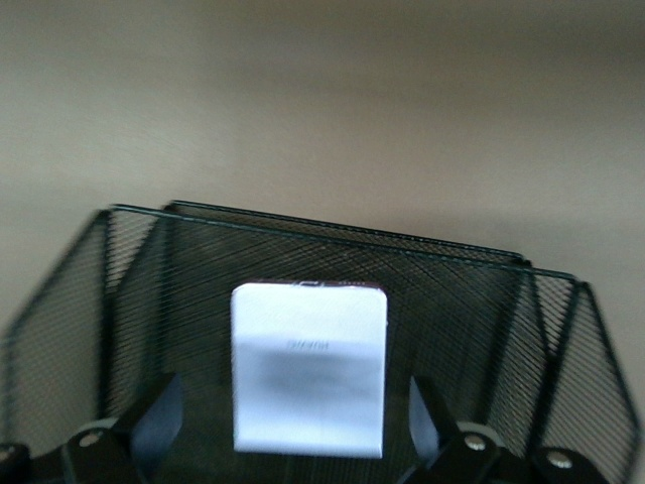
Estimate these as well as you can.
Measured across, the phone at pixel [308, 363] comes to 7.3 centimetres.
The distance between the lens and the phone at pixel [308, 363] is 18.4 centimetres.
